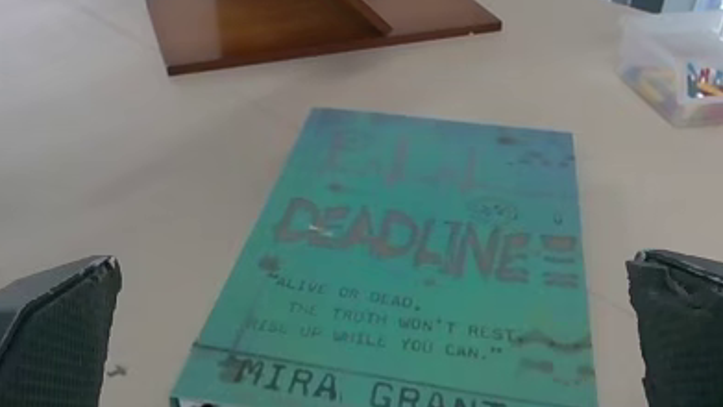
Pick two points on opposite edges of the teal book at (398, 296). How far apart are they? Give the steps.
Physical size ~ 15.4 cm
Opposite edges: (234, 268), (591, 330)
Size in the image = sqrt((591 - 234)**2 + (330 - 268)**2) = 362 px
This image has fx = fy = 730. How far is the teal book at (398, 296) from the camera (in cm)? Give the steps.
Distance from the camera = focal length * physical size / size in the image = 730 * 15.4 / 362 = 31.1 cm
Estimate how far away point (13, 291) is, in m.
0.081
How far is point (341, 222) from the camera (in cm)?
35.4
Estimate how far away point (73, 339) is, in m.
0.083
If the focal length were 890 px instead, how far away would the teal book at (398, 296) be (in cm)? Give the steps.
Distance from the camera = focal length * physical size / size in the image = 890 * 15.4 / 362 = 37.9 cm
